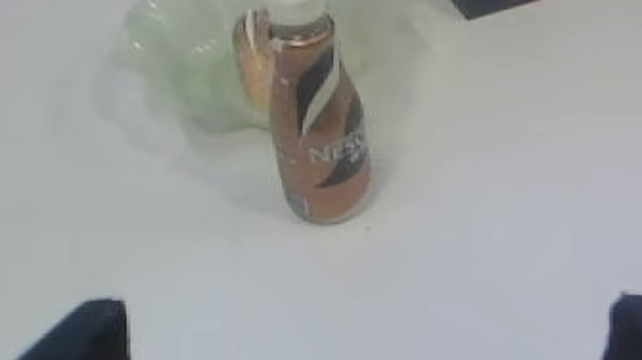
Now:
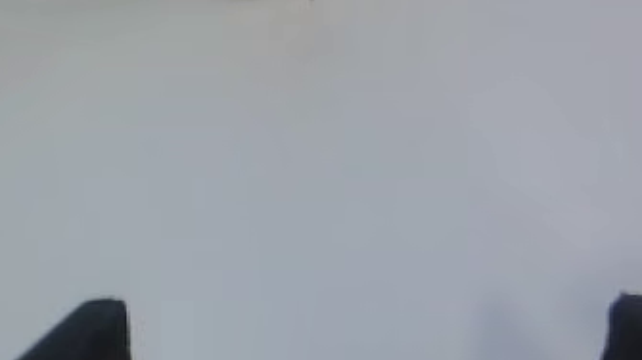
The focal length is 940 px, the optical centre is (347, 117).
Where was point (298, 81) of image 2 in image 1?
[355, 297]
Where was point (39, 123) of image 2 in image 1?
[150, 326]
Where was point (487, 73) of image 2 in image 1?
[508, 295]
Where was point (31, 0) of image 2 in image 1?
[149, 227]
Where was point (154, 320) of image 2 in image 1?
out of view
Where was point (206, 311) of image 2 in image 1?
out of view
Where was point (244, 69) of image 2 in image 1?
[313, 286]
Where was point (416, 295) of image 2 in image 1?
out of view
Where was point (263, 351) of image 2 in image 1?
out of view
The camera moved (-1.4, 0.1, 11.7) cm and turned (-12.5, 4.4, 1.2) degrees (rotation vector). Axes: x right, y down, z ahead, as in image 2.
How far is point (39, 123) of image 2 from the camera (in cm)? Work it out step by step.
Same point in image 1: (150, 326)
Lens distortion: small
With the camera's turn undone = (150, 326) rotated by (12.5, -4.4, -1.2) degrees = (81, 124)
Shift in x = 81 - 39 = 42 px
Pixels from centre = 81 - 347 = -266 px
Depth = (focal length · move right - pixels from centre · move ahead) / shift = (940 · (-1.4) - (-266) · 11.7) / 42 = (-1316 - (-3112.2)) / 42 = 1796.2 / 42 = 42.8 cm
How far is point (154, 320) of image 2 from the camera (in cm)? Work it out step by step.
Same point in image 1: out of view, so can't triangulate
Depth by eye ≈ 36.5 cm
